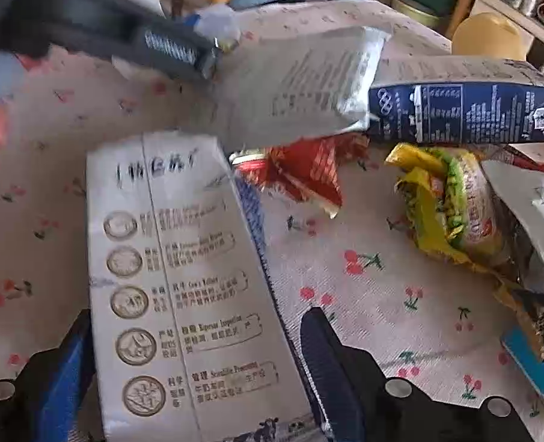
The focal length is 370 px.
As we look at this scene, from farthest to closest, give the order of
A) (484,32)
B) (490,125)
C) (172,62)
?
(484,32)
(490,125)
(172,62)

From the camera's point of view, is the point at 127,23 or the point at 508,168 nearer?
the point at 127,23

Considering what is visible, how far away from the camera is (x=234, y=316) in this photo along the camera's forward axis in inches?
4.04

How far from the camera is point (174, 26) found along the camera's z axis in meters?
0.11

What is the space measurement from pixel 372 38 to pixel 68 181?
17.3 centimetres

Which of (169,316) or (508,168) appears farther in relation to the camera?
(508,168)

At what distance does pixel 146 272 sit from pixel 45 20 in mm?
80

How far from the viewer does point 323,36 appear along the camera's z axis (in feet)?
0.62

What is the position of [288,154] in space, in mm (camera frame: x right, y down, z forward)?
(7, -26, 145)

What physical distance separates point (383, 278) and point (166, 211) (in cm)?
9.2

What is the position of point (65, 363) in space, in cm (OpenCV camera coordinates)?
(-4.9, 3.6, 7.6)

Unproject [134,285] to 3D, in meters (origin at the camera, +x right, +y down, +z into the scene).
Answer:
(-0.040, 0.020, 0.104)

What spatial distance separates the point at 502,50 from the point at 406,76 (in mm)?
177

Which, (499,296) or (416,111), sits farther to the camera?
(416,111)

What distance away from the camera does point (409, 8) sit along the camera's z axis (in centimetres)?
120.6

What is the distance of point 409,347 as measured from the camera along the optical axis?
13.2 cm

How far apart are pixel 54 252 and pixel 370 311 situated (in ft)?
0.42

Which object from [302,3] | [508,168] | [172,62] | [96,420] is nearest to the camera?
[96,420]

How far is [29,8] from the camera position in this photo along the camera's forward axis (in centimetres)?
7.1

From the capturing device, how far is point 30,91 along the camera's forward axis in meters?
0.19

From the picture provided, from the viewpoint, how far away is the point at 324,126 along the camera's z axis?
5.40 inches

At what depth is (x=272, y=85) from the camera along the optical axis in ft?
0.54

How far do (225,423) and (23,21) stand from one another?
11.9 centimetres
